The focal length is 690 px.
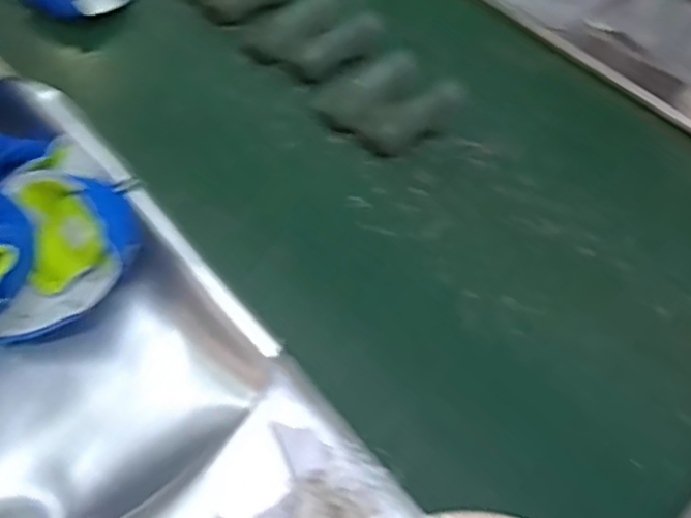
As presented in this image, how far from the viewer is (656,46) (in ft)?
4.197

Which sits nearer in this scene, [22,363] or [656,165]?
[22,363]

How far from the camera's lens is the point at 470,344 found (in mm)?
847

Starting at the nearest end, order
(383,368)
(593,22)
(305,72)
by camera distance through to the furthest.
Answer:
1. (383,368)
2. (305,72)
3. (593,22)

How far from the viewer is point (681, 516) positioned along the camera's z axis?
74.2 centimetres

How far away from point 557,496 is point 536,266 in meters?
0.280

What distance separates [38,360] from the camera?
66.5 cm

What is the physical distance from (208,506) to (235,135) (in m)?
0.521

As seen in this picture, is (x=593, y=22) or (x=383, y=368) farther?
(x=593, y=22)

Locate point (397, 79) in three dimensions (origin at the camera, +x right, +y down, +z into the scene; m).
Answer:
(0.072, -0.261, 1.005)

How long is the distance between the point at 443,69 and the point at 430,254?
428mm

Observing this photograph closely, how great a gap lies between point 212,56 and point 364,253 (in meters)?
0.433

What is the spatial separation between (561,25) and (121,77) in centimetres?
79.6

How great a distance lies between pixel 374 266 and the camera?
0.880 meters

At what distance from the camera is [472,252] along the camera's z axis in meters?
0.907

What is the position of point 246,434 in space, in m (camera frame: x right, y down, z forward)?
(-0.099, 0.171, 0.680)

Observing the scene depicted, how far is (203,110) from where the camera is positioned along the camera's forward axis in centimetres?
99.6

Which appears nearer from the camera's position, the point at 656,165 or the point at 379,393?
the point at 379,393

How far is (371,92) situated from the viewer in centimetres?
101.0

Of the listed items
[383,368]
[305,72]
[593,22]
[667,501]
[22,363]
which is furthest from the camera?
[593,22]

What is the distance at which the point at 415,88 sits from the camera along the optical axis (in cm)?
100.1

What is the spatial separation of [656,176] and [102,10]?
0.914 meters

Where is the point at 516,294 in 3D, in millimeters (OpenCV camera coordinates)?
(205, 41, 876)
